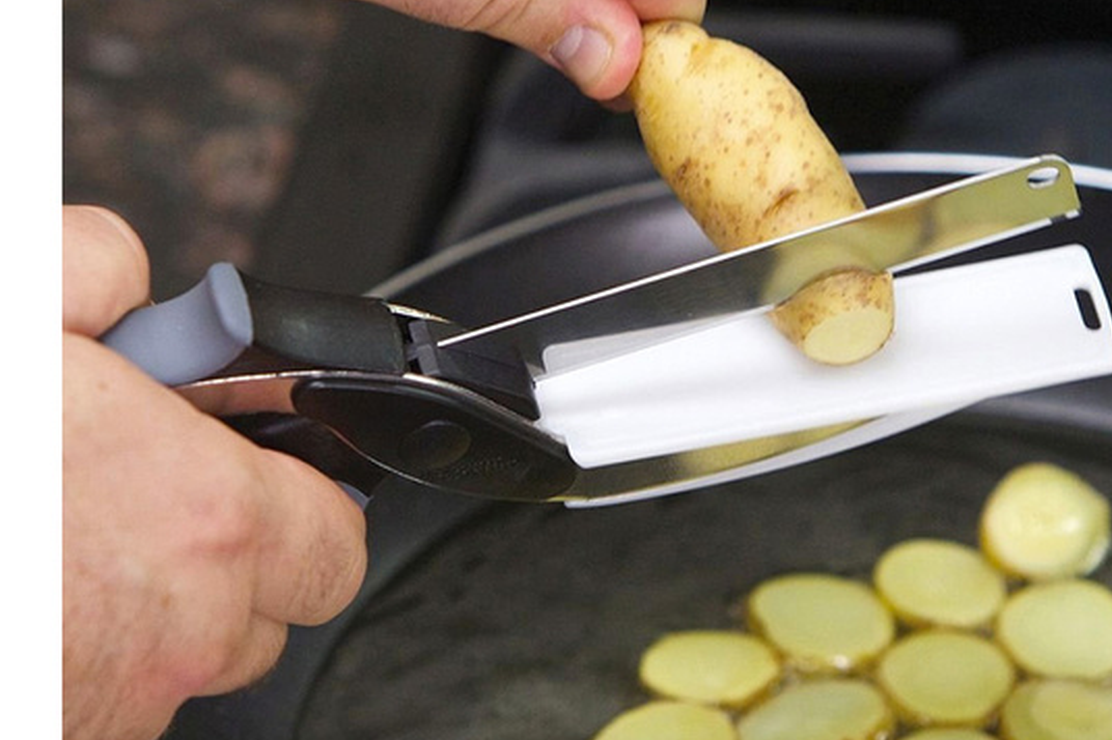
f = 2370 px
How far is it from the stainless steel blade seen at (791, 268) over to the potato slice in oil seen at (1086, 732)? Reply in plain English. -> They're about 13.0 cm apart.
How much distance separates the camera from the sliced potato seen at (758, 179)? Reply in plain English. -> The depth is 46.7 cm.
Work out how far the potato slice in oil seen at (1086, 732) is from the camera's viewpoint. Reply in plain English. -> I'd estimate 50.4 cm.
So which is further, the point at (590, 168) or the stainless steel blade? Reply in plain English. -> The point at (590, 168) is more distant.
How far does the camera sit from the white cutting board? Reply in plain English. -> Approximately 46.2 cm.
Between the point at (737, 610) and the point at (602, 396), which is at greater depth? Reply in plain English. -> The point at (737, 610), it's more distant.
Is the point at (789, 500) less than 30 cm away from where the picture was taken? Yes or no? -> No
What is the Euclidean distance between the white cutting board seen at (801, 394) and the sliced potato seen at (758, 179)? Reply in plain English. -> 4.4 cm or so.
